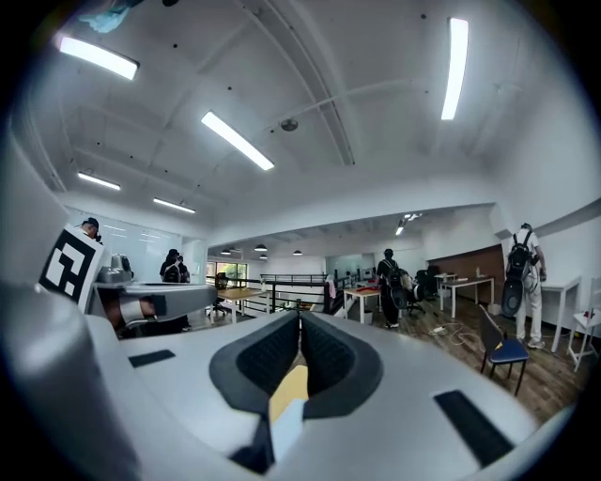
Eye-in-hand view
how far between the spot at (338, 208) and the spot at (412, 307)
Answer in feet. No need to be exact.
11 ft

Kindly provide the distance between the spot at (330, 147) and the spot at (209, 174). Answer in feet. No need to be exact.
11 ft

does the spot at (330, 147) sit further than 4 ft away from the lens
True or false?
true

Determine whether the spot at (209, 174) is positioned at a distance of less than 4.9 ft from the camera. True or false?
false

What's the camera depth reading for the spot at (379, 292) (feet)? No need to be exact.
9 ft

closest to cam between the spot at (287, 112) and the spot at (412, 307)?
the spot at (287, 112)

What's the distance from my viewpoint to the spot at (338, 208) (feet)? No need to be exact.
9 ft

